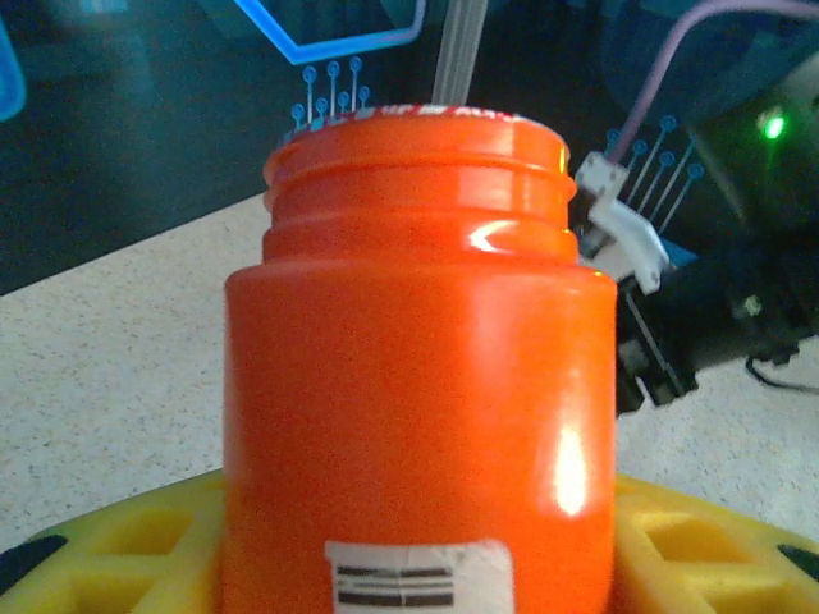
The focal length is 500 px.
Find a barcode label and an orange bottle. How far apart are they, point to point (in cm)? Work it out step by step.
Barcode label: at (465, 578), depth ≈ 4.9 cm
Orange bottle: at (419, 383), depth ≈ 5.0 cm
Difference across the image ≈ 2.0 cm
Depth difference = 5.0 - 4.9 = 0.1 cm
Distance = sqrt(difference across the image^2 + depth difference^2) = sqrt(2.0^2 + 0.1^2) = 2.0 cm
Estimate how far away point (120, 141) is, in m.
0.441
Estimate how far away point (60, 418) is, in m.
0.352
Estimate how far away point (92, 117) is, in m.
0.414
